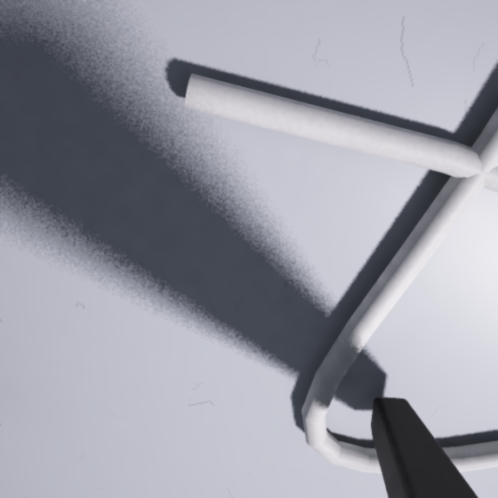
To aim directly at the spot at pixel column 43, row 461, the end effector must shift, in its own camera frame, down.
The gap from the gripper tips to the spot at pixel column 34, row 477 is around 5 cm.
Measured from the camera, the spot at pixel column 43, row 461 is 11 cm away.
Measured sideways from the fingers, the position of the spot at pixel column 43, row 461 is 4 cm left.
